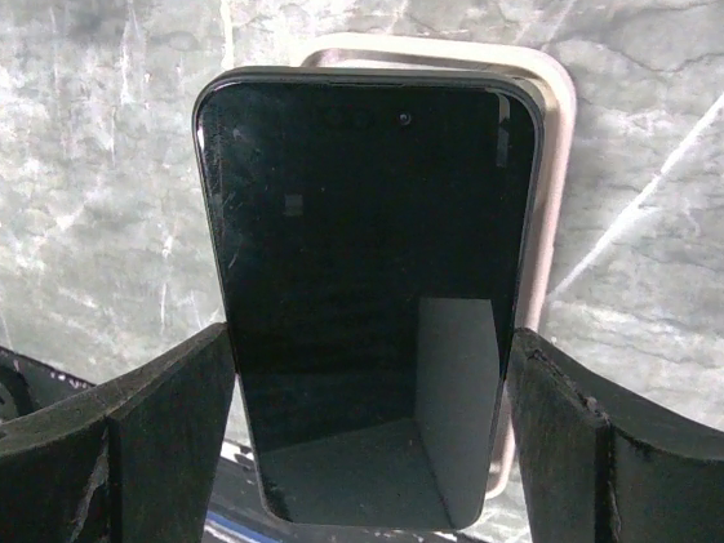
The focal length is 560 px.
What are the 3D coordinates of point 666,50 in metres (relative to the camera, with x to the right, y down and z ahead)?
(0.069, -0.050, 0.121)

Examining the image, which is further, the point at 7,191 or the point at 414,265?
the point at 7,191

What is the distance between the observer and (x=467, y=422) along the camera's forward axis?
5.96 inches

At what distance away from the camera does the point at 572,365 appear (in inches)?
4.24

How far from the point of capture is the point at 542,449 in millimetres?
110

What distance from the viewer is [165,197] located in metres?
0.205

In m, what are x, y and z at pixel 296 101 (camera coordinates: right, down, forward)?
(-0.013, -0.034, 0.111)

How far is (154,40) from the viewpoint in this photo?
0.175 m

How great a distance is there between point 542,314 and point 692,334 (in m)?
0.041

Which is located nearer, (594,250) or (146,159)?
(594,250)

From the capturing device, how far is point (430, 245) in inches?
4.89

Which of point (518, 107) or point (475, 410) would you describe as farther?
point (475, 410)

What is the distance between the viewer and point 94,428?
0.267 ft

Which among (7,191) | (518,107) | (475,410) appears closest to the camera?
(518,107)

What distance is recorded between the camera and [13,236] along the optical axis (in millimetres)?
254

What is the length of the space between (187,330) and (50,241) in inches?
2.80

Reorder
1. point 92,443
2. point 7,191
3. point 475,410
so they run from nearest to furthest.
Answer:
1. point 92,443
2. point 475,410
3. point 7,191

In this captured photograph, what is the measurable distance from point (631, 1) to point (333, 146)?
0.243 ft

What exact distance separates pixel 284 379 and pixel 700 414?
12.3cm

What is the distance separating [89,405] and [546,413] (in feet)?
0.268

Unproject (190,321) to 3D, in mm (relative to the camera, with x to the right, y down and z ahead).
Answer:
(-70, 21, 234)

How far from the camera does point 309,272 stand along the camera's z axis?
132mm

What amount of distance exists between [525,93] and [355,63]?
6.2 centimetres
